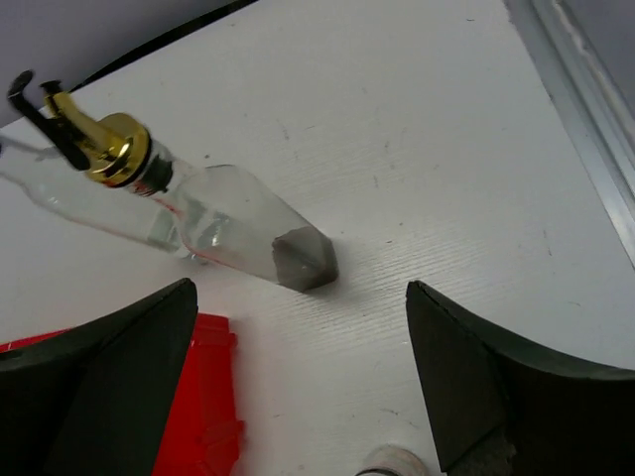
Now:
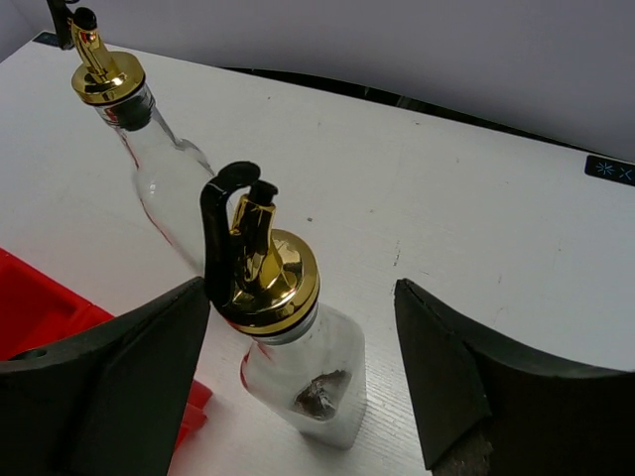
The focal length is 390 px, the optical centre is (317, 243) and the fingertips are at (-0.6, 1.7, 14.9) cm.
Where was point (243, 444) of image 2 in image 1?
[272, 331]
